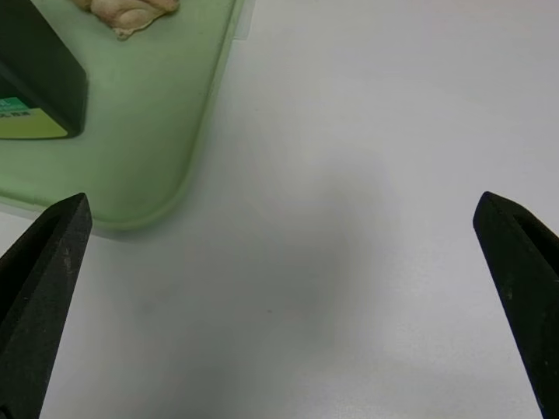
| the surface at <457, 316> observed depth | 226 mm |
| the surface at <156, 373> depth | 220 mm |
| depth to the surface at <550, 97> | 248 mm |
